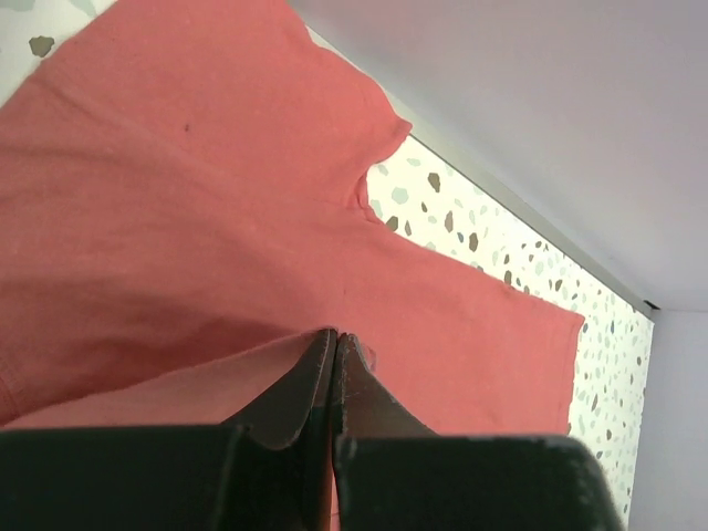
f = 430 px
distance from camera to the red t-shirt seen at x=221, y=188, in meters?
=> 0.268
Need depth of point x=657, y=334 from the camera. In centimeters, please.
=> 77.3
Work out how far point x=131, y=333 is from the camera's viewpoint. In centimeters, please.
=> 23.7
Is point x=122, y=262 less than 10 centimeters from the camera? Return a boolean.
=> False
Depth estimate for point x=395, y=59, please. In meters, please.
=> 0.329
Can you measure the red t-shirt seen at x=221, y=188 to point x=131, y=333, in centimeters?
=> 10.0
